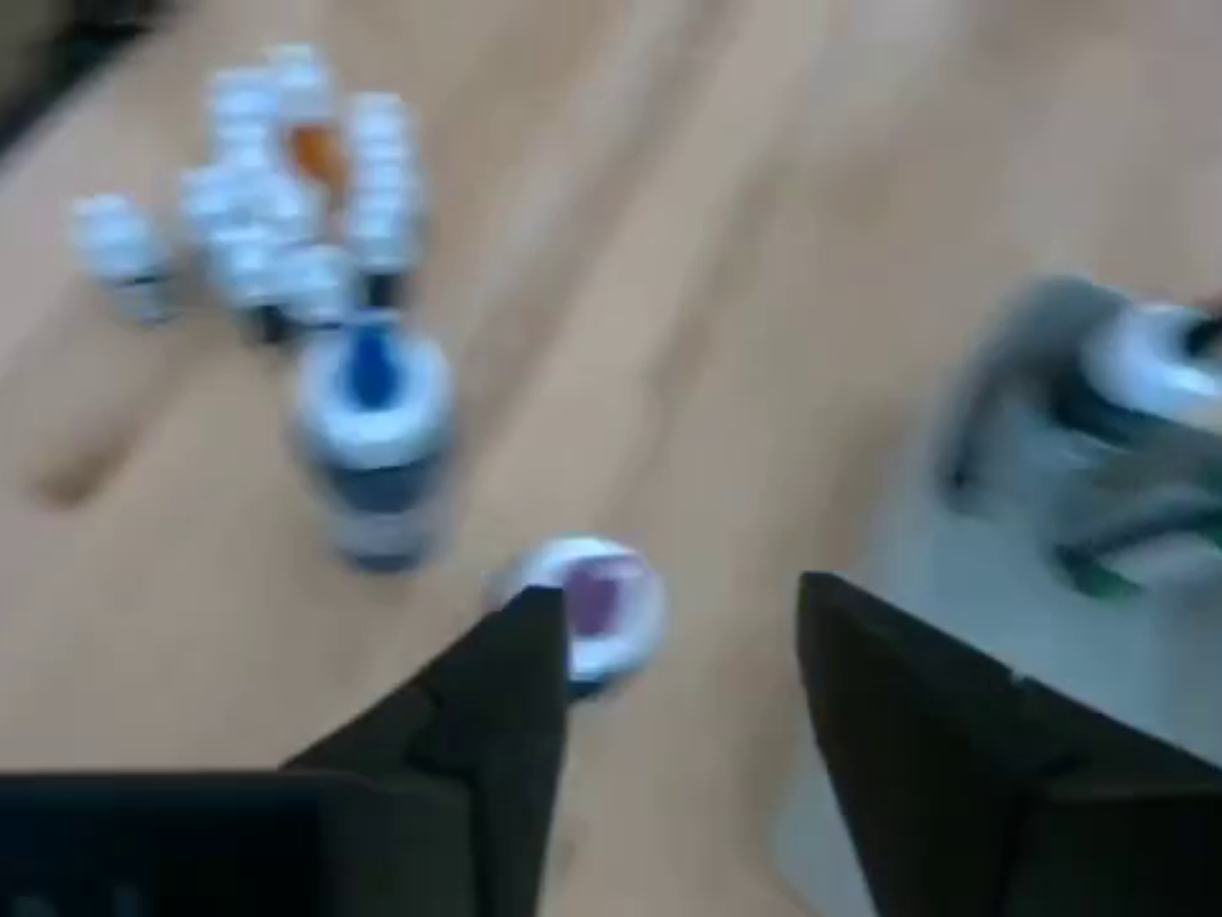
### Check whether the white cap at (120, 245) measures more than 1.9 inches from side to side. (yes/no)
No

